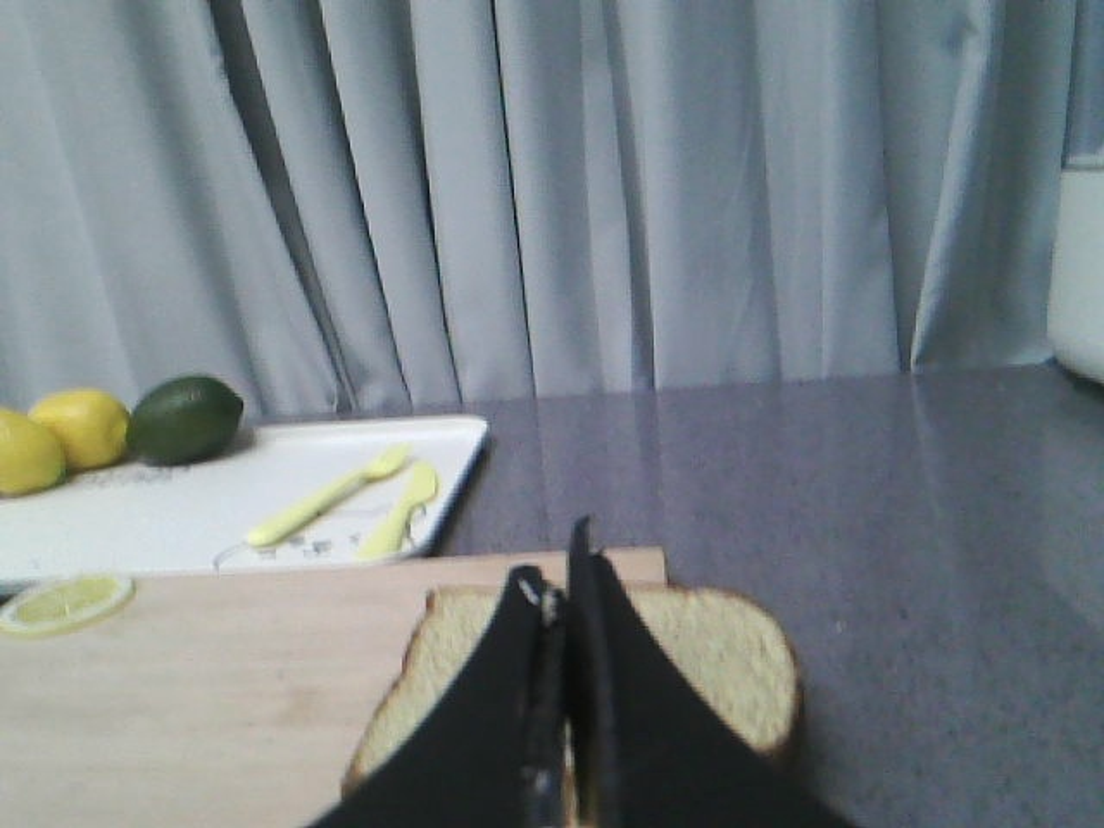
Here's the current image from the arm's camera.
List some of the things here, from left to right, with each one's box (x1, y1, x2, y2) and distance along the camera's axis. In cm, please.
wooden cutting board: [0, 554, 564, 828]; 33.0 cm
gray curtain: [0, 0, 1075, 414]; 77.1 cm
lemon slice: [0, 574, 135, 637]; 41.1 cm
white tray: [0, 416, 488, 593]; 57.2 cm
yellow lemon: [28, 388, 129, 471]; 66.3 cm
green avocado: [128, 374, 243, 466]; 65.7 cm
yellow plastic utensil: [247, 443, 411, 547]; 51.1 cm
bread slice: [342, 585, 802, 794]; 29.6 cm
yellow plastic utensil: [357, 461, 438, 561]; 49.4 cm

